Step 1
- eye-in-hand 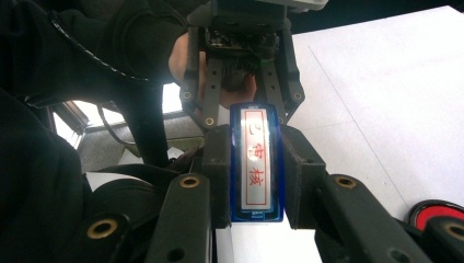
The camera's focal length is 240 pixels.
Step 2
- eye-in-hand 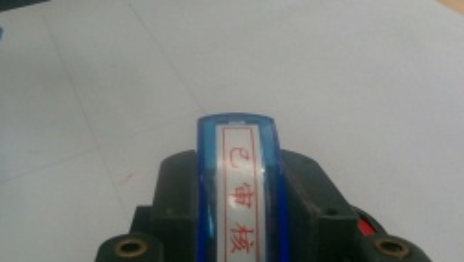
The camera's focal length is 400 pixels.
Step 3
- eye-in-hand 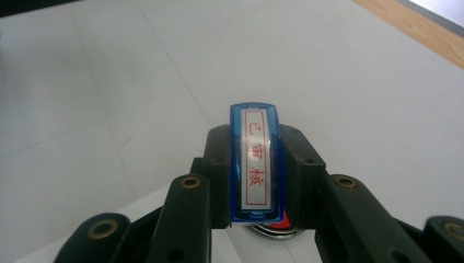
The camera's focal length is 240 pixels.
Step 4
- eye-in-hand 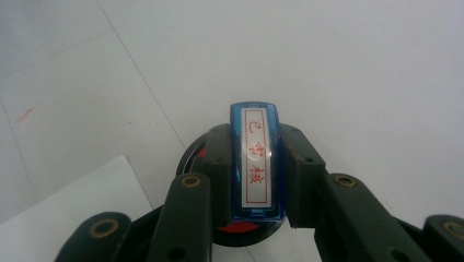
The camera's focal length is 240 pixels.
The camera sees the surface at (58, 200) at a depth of 14 cm.
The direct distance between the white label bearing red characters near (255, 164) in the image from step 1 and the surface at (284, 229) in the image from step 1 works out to 19 cm.
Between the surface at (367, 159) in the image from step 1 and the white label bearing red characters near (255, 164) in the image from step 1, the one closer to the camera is the white label bearing red characters near (255, 164) in the image from step 1.
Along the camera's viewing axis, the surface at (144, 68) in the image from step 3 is 29 cm out.
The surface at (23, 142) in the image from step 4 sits 16 cm from the camera.
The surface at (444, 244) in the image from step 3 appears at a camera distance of 5 cm.
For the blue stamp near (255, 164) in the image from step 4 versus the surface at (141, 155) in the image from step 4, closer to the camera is the blue stamp near (255, 164) in the image from step 4.
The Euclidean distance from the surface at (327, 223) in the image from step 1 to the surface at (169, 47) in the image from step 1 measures 25 cm.
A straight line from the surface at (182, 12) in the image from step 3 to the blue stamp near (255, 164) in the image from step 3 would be 34 cm long.
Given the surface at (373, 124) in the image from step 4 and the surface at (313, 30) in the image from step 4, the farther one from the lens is the surface at (313, 30) in the image from step 4.
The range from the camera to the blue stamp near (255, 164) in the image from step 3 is 9 cm.
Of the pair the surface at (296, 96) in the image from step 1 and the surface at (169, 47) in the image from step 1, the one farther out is the surface at (169, 47) in the image from step 1.
